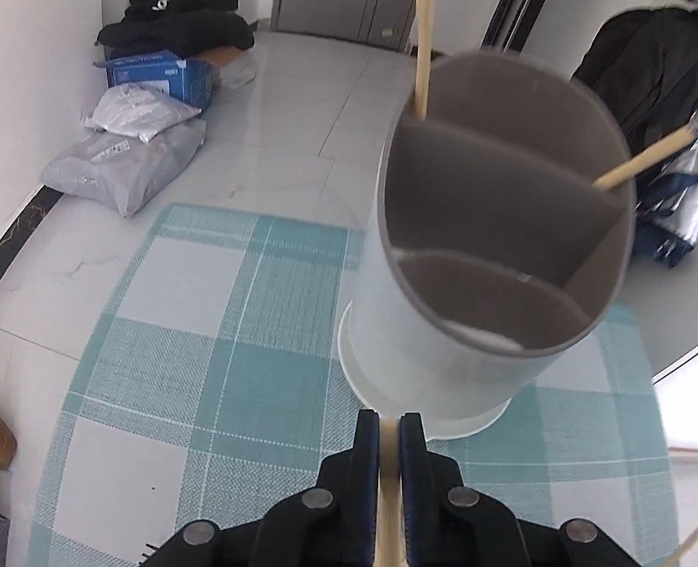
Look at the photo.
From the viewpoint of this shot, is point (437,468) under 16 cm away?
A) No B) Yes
B) Yes
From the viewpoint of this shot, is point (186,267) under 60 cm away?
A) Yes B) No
A) Yes
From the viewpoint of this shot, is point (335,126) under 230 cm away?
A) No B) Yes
B) Yes
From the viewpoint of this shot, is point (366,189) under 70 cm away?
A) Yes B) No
B) No
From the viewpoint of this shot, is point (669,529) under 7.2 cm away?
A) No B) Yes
A) No
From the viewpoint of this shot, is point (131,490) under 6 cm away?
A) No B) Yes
A) No
